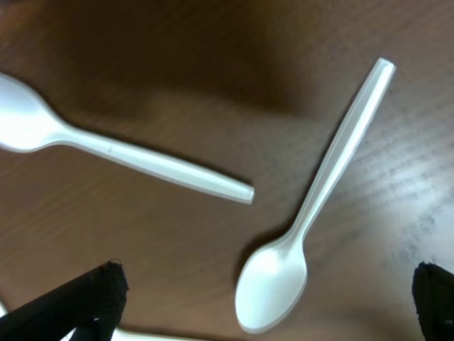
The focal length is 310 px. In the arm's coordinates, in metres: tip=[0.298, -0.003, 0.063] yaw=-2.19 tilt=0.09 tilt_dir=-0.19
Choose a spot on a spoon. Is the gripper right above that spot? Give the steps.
Spoon: pixel (8, 116)
Where the gripper would land: (270, 180)
Offset right in the image ≈ -0.135 m
Offset up in the image ≈ 0.033 m
Image right, in the arm's axes = (cos(yaw), sin(yaw)) = (cos(-2.19), sin(-2.19)) = (-0.580, -0.814)
Image up, in the arm's axes = (-sin(yaw), cos(yaw)) = (0.814, -0.580)
Move = offset right × image right + offset up × image up = -0.135 × (-0.580, -0.814) + 0.033 × (0.814, -0.580) = (0.105, 0.091) m
Goal = tip + move = (0.298, -0.003) + (0.105, 0.091) = (0.403, 0.088) m
Length of the move = √(0.105² + 0.091²) = 0.139 m
Lined up (within 0.02 m)? 0.139 ≥ 0.02, so no
